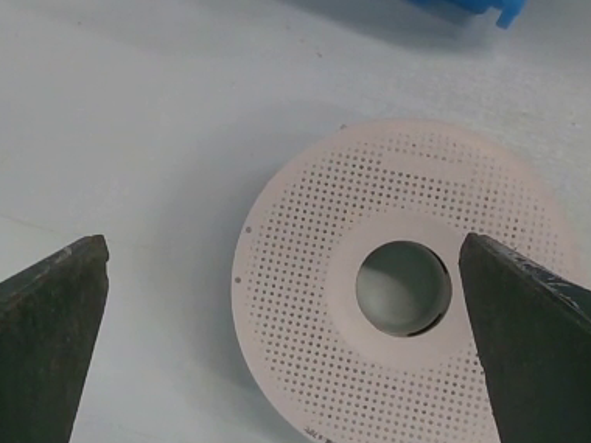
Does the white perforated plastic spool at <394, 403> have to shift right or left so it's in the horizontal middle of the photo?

left

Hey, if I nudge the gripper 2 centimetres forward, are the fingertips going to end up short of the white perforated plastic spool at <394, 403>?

Yes

